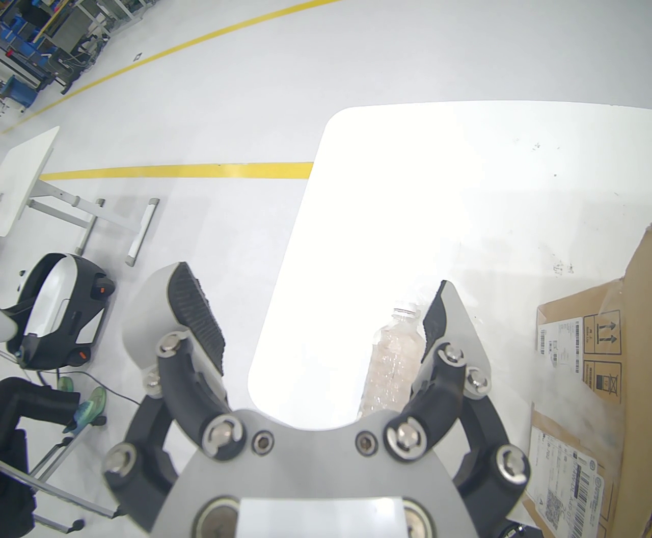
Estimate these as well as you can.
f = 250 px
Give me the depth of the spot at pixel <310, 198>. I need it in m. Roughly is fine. 0.46 m
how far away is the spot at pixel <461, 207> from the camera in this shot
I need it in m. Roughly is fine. 0.37 m
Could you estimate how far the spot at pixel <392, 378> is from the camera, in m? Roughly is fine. 0.32 m
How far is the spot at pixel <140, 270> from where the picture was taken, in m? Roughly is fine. 1.46 m
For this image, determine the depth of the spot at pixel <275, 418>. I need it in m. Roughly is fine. 0.38 m
